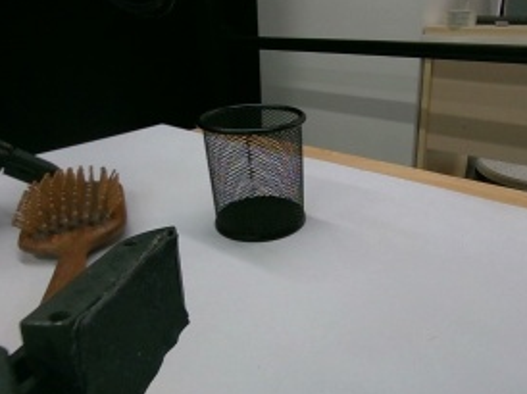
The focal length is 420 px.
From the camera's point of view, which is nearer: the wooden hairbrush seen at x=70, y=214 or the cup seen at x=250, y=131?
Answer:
The cup
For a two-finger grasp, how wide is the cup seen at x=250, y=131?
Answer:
74 mm
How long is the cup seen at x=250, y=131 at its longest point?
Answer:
126 mm
